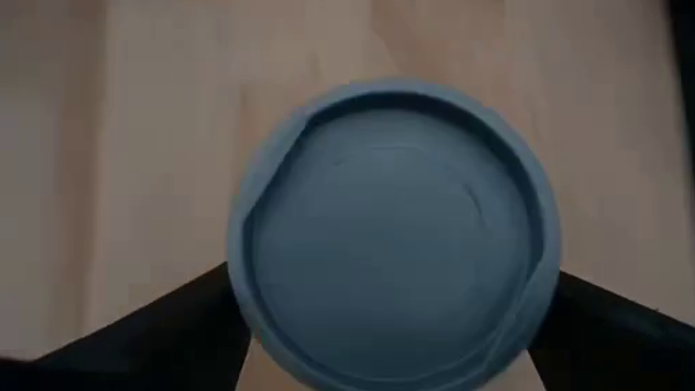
Between the surface at column 214, row 94 and the can seen at column 390, row 234, the one more in the foreground is the can seen at column 390, row 234.
Out of the surface at column 249, row 217 and the surface at column 268, row 53, closest to the camera is the surface at column 249, row 217.
From the lens, the surface at column 623, row 205 is about 14.7 cm away.
Between the surface at column 283, row 250 and the surface at column 35, row 250, the one more in the foreground is the surface at column 283, row 250.
